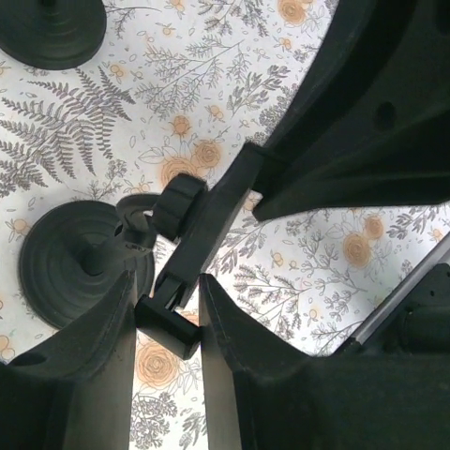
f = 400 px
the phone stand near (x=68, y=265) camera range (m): 0.33
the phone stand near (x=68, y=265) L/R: left
